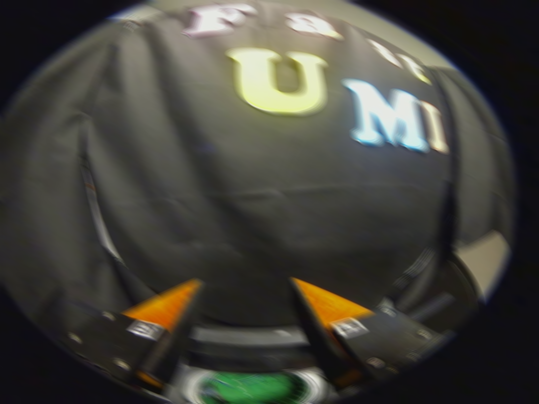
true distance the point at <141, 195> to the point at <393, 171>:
87 cm.
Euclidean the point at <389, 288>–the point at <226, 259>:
92 cm.
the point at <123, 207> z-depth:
42 cm.
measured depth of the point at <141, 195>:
44 cm.
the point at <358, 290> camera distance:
74 cm.
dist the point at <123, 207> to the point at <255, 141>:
45 cm.
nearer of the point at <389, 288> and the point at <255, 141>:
The point at <255, 141>.
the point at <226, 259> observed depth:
58 cm.
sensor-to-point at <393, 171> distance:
59 cm.
